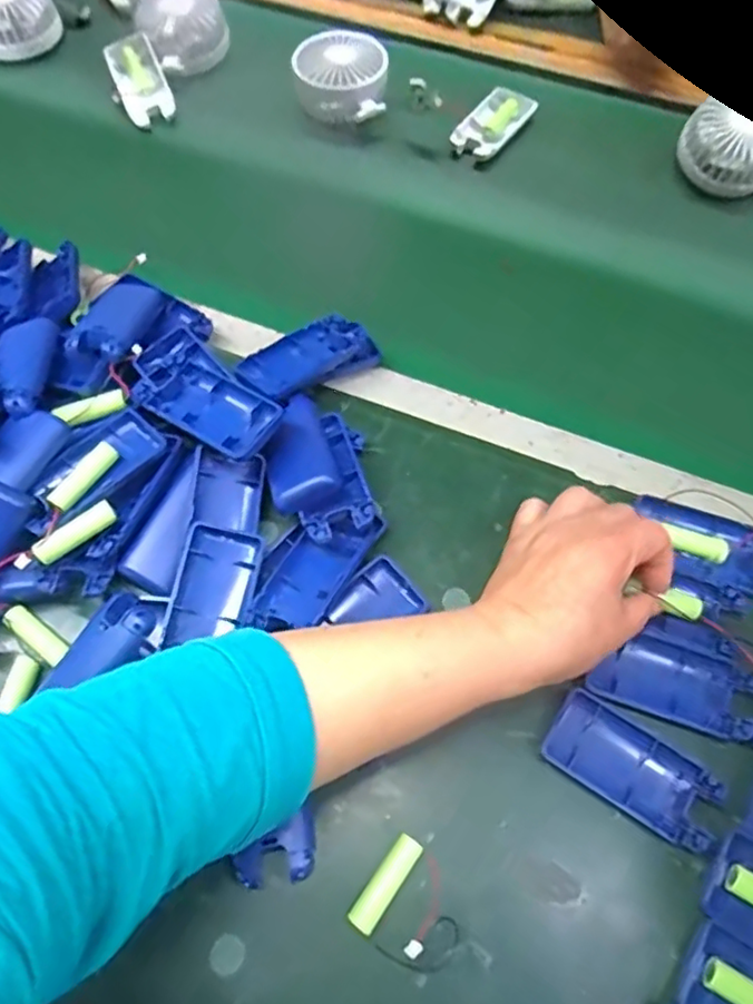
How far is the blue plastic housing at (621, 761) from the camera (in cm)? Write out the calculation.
Endpoints: (548, 730), (713, 840)
True size ≈ 11.0 cm
Apparent size = sqrt((713 - 548)^2 + (840 - 730)^2) = 198 px
Focal length ≈ 670 px
Distance = focal length * true size / apparent size = 670 * 11.0 / 198 = 37.2 cm
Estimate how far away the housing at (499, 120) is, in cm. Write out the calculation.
Endpoints: (517, 93), (457, 156)
True size ≈ 8.2 cm
Apparent size = sqrt((517 - 457)^2 + (156 - 93)^2) = 87 px
Distance = focal length * true size / apparent size = 670 * 8.2 / 87 = 63.1 cm
